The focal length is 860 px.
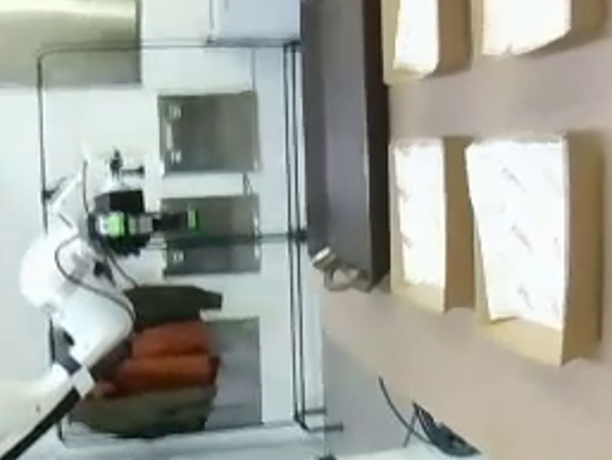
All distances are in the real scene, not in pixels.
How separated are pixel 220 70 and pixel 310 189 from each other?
329.4cm

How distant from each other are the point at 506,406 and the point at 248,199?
12.449 feet

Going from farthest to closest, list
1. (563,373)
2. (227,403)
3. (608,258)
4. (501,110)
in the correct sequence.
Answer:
(227,403) → (501,110) → (563,373) → (608,258)

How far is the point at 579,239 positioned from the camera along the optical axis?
523 mm

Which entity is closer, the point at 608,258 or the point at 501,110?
the point at 608,258

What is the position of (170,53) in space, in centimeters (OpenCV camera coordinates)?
(-68.9, -90.1, 432.5)

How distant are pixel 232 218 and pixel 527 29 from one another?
152.03 inches

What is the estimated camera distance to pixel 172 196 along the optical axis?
4.317m

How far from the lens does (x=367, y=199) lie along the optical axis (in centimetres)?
90.9

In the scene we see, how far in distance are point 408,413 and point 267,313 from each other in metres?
3.323

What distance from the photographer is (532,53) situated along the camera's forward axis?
1.940 ft

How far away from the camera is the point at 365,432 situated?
147.66 inches

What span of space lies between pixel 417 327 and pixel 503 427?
0.654 feet

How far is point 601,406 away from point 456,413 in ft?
0.805

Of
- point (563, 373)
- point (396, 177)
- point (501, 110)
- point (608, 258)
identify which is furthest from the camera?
point (396, 177)

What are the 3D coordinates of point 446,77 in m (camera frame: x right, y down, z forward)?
(0.124, -0.135, 0.752)

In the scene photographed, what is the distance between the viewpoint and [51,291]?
112.4 centimetres

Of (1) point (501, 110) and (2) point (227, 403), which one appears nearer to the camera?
(1) point (501, 110)

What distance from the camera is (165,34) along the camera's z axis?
4314mm

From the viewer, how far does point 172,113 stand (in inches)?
170.30

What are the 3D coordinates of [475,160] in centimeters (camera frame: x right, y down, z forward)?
(12.5, -5.1, 63.2)

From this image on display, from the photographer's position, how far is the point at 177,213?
170.21 inches
